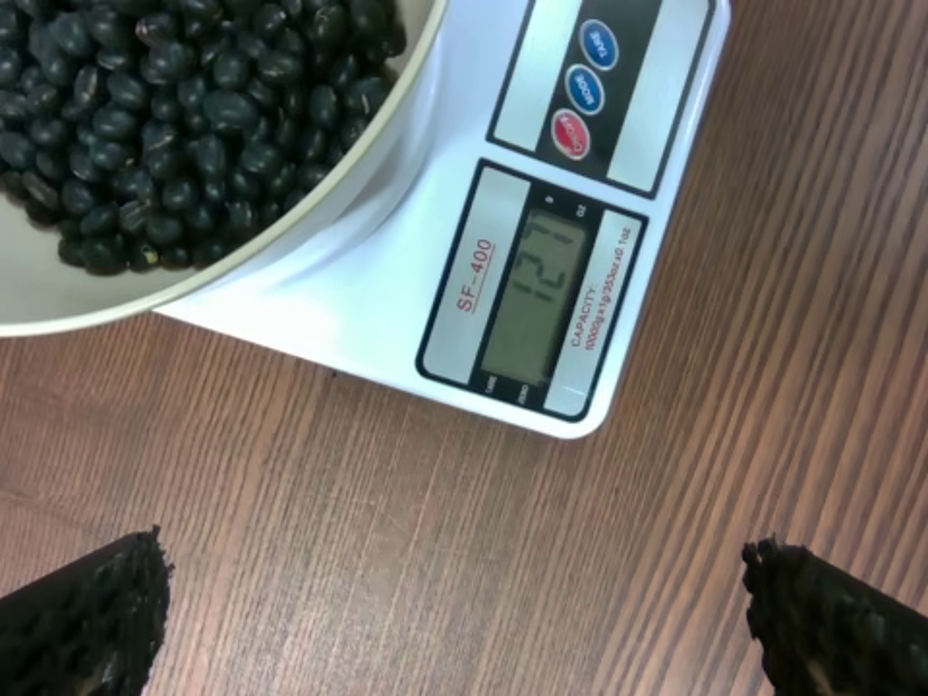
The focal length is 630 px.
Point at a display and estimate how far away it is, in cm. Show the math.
Position in the image: (521, 348)
Endpoints: (513, 377), (561, 218)
Apparent span = sqrt((561 - 513)**2 + (377 - 218)**2) = 166 px
True span ~ 5.1 cm
Distance from the camera = focal length * true span / apparent span = 630 * 5.1 / 166 = 19.4 cm
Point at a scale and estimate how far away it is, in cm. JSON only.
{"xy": [461, 296], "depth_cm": 18.9}
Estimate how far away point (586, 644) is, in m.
0.212
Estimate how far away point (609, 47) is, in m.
0.190
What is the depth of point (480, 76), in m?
0.187
